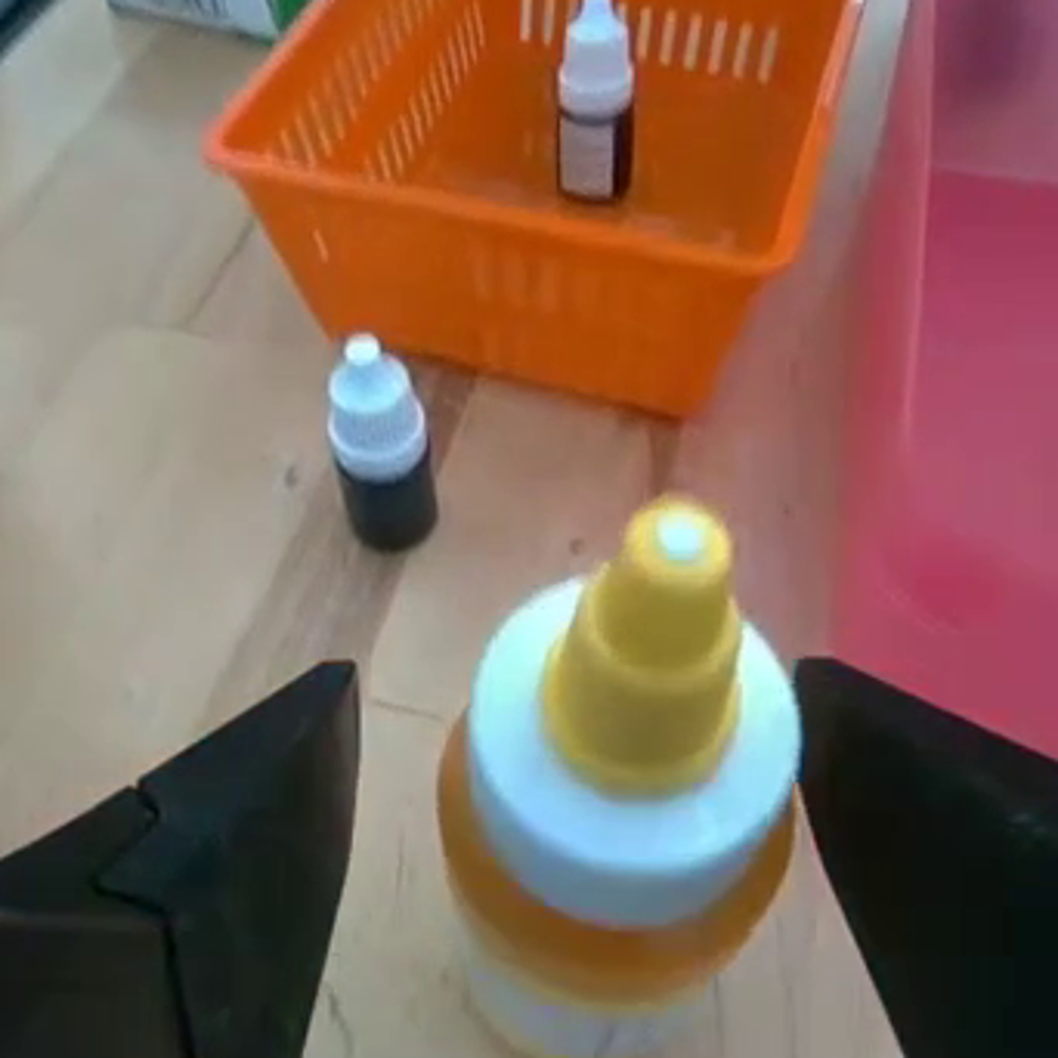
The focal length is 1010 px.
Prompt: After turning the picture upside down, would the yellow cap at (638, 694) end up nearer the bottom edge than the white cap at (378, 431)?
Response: no

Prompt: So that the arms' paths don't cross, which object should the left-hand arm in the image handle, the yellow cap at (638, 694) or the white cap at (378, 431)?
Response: the white cap

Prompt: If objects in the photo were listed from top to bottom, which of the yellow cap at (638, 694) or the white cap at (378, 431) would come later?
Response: the yellow cap

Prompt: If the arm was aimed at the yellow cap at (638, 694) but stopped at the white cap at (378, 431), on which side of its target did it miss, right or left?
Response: left

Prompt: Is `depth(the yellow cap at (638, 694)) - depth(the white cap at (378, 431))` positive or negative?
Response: negative

